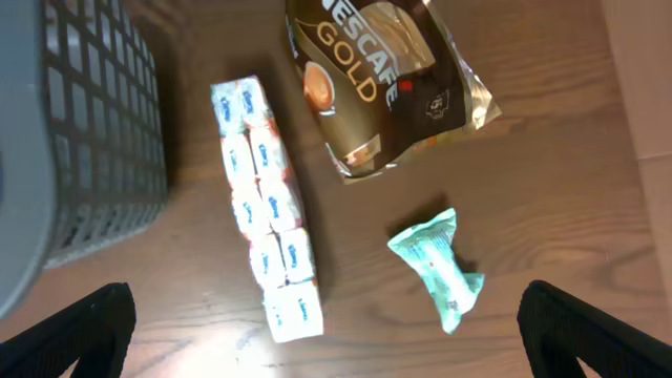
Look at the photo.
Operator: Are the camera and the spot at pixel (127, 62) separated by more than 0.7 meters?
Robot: No.
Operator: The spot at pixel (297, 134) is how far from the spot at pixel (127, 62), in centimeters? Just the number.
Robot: 20
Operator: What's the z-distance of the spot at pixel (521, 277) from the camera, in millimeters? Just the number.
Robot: 439
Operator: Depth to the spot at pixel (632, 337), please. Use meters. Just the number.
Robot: 0.06
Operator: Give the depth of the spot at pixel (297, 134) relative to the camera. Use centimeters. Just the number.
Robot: 42
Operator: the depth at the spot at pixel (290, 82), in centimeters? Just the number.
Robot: 43
